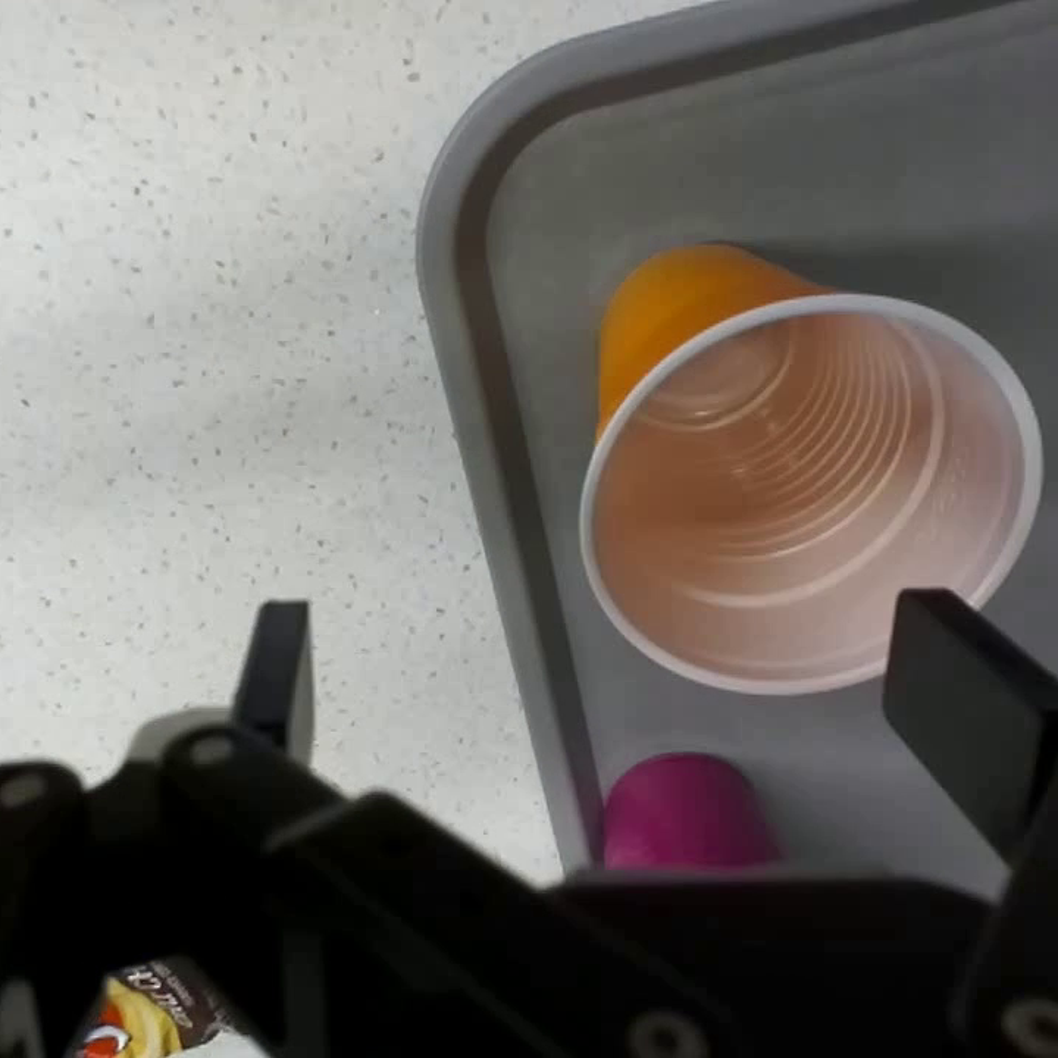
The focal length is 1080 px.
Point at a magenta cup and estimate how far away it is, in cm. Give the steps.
Location: (686, 817)
Edges: (603, 812), (764, 812)
Size in pixels = 764 − 603 = 161 px
Real size ≈ 5.9 cm
Distance = focal length × real size ÷ size in pixels = 1080 × 5.9 ÷ 161 = 39.6 cm
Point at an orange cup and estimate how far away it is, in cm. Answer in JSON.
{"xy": [808, 498], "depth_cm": 28.8}
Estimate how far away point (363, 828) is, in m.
0.096
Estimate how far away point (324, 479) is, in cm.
36.1
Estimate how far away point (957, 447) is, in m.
0.242
